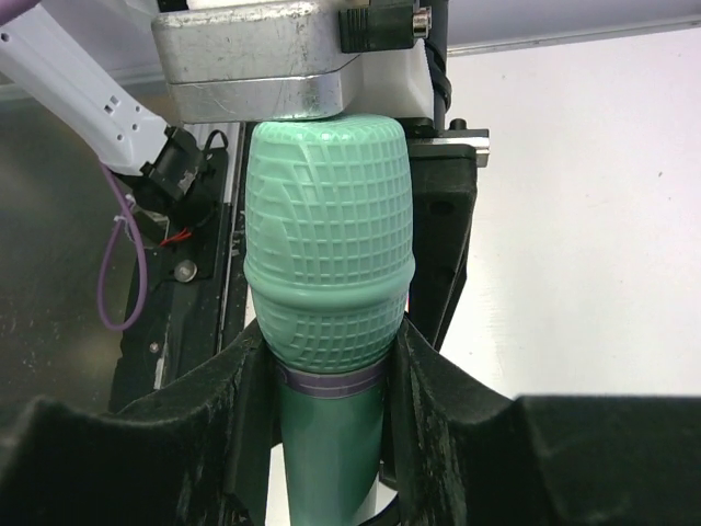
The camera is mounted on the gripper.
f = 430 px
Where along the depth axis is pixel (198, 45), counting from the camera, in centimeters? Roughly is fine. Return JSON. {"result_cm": 9}
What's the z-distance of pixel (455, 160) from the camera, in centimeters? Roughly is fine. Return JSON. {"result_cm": 13}
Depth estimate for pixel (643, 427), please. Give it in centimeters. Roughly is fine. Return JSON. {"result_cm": 3}
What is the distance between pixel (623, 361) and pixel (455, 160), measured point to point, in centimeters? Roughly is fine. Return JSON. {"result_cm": 41}
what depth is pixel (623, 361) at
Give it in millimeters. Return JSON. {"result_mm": 439}
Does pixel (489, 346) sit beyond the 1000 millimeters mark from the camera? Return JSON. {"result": false}
